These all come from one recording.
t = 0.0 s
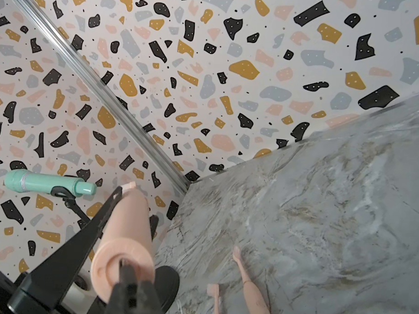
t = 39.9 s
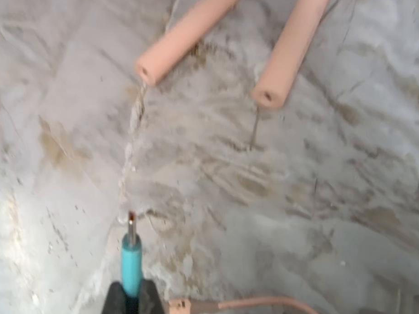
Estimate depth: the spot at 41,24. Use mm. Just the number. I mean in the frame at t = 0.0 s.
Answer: 739
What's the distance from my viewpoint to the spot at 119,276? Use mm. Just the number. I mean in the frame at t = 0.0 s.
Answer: 118
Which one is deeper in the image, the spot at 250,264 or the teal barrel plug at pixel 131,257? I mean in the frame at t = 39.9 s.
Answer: spot at 250,264
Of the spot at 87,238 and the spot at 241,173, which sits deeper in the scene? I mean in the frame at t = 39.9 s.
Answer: spot at 241,173
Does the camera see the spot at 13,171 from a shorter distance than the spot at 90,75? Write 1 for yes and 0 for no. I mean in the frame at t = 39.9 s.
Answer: 1
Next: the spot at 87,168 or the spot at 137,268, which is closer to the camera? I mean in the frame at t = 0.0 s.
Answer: spot at 137,268
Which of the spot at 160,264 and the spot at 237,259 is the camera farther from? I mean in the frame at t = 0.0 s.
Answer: spot at 160,264
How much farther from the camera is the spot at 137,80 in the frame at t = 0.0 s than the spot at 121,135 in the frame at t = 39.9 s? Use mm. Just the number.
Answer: 556
